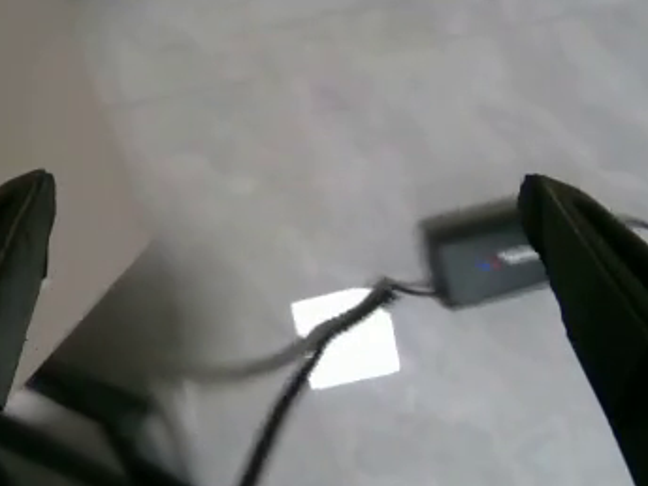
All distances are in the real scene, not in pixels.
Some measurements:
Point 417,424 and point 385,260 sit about 23cm from each other.
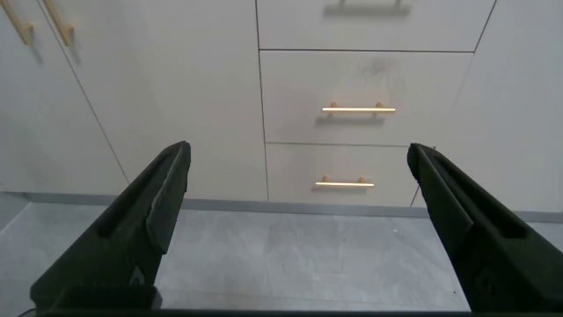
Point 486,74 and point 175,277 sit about 85cm from each other.
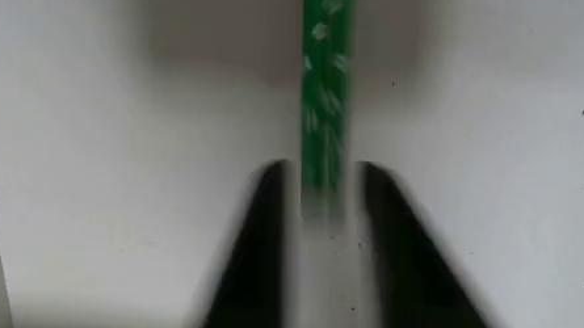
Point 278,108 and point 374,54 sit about 4cm from each other.
